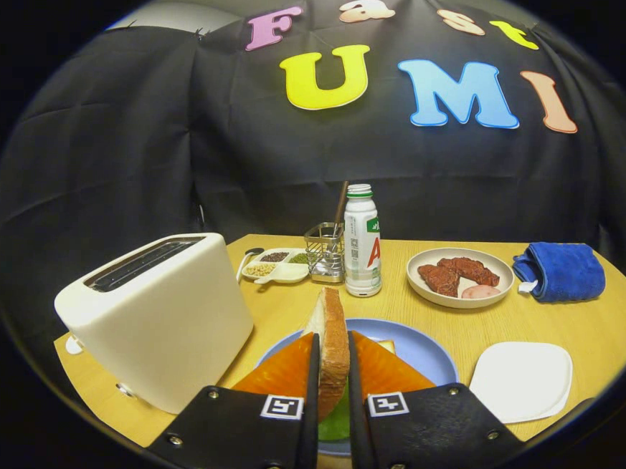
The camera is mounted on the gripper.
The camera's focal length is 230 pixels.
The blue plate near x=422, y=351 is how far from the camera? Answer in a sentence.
The camera is separated from the blue plate near x=422, y=351 by 222 mm.
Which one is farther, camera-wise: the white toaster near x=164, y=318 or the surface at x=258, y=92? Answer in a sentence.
Of the white toaster near x=164, y=318 and the surface at x=258, y=92, the more distant from the viewpoint is the surface at x=258, y=92.
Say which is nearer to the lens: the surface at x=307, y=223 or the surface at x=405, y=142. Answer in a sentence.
Depth-wise, of the surface at x=307, y=223 and the surface at x=405, y=142, the nearer is the surface at x=405, y=142.
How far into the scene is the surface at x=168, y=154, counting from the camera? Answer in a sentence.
The depth of the surface at x=168, y=154 is 709 mm.
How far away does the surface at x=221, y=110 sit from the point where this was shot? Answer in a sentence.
Measured from the camera, the surface at x=221, y=110 is 717 mm away.
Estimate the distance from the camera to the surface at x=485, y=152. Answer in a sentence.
The surface at x=485, y=152 has a depth from the camera of 479 mm.
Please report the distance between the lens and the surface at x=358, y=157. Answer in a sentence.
The distance from the camera to the surface at x=358, y=157 is 635 mm.
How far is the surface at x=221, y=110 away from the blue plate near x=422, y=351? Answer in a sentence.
The actual distance between the surface at x=221, y=110 and the blue plate near x=422, y=351 is close to 1000 mm.
